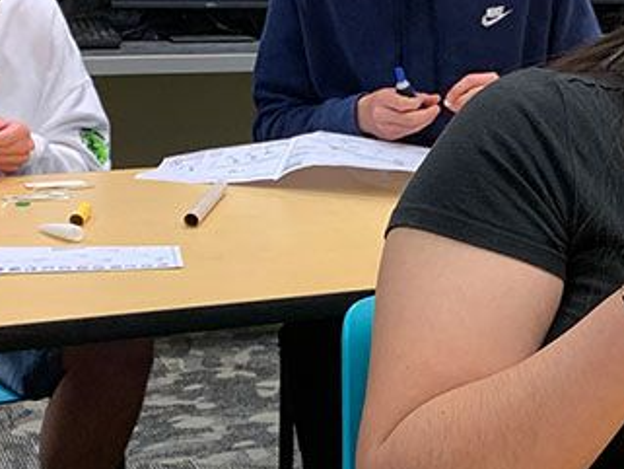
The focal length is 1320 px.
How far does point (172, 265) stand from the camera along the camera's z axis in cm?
171

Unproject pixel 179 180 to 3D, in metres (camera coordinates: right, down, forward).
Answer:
(-0.21, -0.09, 2.20)

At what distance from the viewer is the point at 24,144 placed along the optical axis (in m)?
2.16

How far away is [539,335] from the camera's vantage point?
0.96 m

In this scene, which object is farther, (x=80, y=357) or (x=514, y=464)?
(x=80, y=357)

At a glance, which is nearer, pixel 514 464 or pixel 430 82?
pixel 514 464

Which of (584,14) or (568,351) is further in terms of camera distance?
(584,14)

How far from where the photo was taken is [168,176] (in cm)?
222

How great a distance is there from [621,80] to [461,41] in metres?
1.28

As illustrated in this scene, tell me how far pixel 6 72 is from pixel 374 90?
0.63 metres

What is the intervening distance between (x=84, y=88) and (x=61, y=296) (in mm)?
902

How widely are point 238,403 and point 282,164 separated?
1.23 meters

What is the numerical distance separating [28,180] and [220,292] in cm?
69

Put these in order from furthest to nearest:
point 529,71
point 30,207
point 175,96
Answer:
1. point 175,96
2. point 30,207
3. point 529,71

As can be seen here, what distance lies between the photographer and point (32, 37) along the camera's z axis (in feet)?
7.76

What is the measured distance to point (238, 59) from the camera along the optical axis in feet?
11.5

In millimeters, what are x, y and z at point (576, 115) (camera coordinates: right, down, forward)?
(208, -94, 1029)

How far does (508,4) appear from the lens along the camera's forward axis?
7.70 ft

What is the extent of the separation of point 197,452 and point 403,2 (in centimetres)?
114

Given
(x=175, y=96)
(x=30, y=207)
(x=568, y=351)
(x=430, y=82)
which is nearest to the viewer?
(x=568, y=351)

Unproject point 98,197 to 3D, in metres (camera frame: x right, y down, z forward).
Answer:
(-0.33, -0.06, 2.09)

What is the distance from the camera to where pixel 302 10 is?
2341mm

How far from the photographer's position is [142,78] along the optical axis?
4018 millimetres
